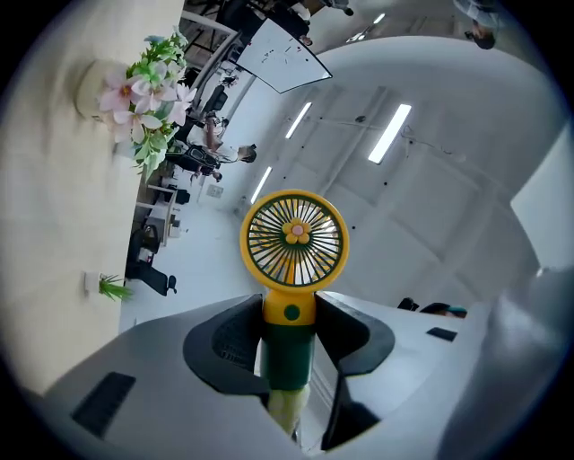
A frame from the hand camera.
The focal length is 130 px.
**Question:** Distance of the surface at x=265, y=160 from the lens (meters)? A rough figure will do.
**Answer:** 4.7 m

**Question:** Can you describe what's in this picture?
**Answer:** A wide, tilted view from a gripper shows its dark jaws around a small yellow and green handheld fan, with potted plants on a pale surface and people in an office-like room behind.

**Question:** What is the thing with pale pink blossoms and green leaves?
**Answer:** It is a small flowering plant, possibly artificial, in a light-coloured pot.

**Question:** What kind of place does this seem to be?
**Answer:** It looks like a large, bright indoor workspace with white walls, long ceiling lights and several desks and chairs.

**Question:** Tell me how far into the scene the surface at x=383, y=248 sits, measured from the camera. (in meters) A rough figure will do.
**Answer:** 2.2 m

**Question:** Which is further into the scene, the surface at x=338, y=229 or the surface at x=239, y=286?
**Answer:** the surface at x=239, y=286

